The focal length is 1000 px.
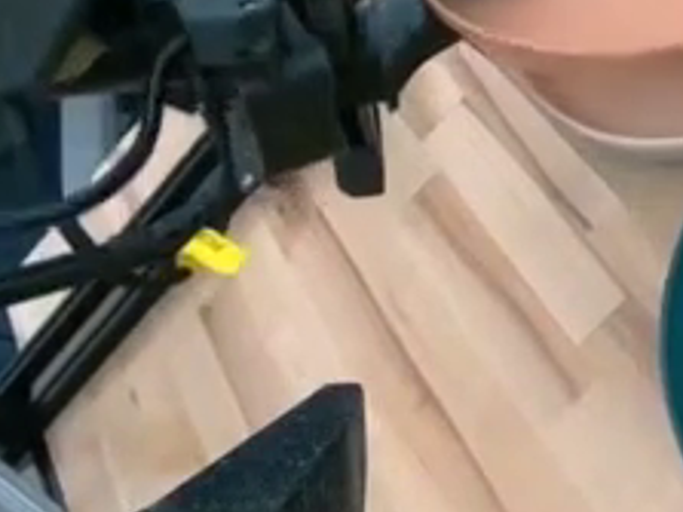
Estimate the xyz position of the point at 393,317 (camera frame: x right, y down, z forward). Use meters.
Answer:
(0.038, 0.042, 0.681)

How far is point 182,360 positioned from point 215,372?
0.146ft

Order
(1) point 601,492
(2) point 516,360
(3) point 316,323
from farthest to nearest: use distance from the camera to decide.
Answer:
(3) point 316,323, (2) point 516,360, (1) point 601,492

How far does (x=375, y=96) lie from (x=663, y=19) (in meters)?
0.119

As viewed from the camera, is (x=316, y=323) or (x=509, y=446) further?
(x=316, y=323)

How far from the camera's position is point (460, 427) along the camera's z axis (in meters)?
0.616

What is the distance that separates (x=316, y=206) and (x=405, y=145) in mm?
88

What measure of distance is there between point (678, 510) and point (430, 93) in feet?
1.153

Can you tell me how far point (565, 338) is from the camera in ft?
1.918

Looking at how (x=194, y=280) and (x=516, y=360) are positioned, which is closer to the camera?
(x=516, y=360)

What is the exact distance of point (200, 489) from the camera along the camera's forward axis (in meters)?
0.081

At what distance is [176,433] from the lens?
2.597 ft

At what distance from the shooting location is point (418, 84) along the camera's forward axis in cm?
73.7

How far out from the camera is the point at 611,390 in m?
0.554

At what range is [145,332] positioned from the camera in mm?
860

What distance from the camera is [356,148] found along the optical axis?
42.7 cm

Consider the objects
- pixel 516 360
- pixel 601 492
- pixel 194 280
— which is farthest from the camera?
pixel 194 280

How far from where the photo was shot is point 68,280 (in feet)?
2.653

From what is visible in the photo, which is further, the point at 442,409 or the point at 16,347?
the point at 16,347

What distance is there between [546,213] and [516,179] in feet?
0.122

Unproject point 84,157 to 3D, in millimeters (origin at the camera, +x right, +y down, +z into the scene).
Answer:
(-356, -139, 1464)

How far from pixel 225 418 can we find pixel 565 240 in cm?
30.2

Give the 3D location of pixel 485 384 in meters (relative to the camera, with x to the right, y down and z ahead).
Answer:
(0.091, 0.080, 0.614)
